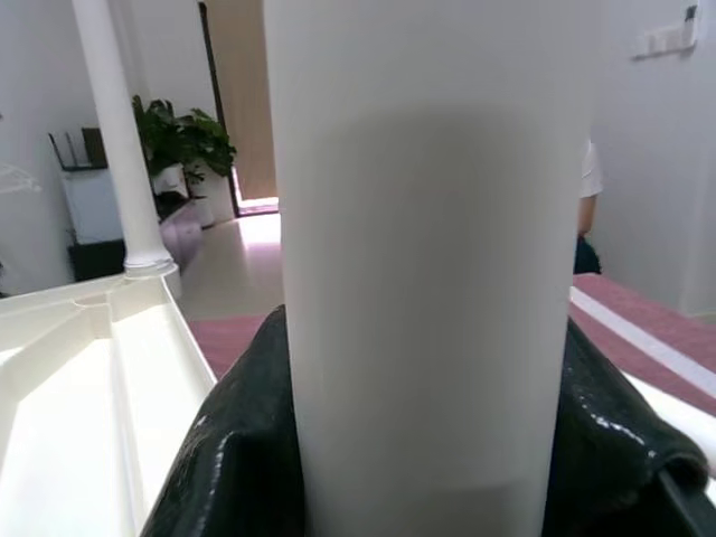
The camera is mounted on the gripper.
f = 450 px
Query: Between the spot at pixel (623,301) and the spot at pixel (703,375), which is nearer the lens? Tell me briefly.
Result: The spot at pixel (703,375), by the look of it.
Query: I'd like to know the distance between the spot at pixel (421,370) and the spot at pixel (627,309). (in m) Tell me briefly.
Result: Just about 0.514 meters.
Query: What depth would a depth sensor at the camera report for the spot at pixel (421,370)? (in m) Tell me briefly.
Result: Depth: 0.053 meters.
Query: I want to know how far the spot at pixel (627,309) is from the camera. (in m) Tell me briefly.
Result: Around 0.481 meters.
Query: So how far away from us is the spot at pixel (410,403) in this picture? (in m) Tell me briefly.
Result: Estimated at 0.053 meters.
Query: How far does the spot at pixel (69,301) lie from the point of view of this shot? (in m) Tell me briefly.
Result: Maybe 0.420 meters.
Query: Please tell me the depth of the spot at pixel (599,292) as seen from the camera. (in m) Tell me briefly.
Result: Looks like 0.531 meters.
